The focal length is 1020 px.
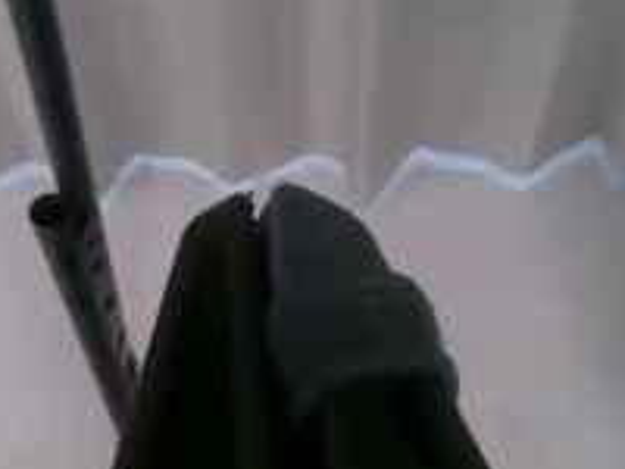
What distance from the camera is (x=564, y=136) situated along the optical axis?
4.891ft

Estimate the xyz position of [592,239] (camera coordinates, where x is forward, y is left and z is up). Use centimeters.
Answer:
(149.0, -38.5, -0.8)

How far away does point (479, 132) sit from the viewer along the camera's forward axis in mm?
1498

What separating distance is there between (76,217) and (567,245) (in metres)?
1.031

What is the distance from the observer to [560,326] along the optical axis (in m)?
1.415

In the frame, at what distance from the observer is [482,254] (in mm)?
1475

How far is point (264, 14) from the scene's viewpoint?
1.287 m

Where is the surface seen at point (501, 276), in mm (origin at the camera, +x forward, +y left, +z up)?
(1456, -256, -60)

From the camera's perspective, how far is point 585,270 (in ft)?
4.805

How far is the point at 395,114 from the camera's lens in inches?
55.83

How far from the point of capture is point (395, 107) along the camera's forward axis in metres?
1.405

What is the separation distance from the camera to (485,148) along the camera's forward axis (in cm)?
151.9

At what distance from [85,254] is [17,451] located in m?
0.765

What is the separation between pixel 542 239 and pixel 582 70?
25.1 centimetres

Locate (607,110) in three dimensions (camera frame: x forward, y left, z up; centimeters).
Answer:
(147.7, -40.2, 17.0)
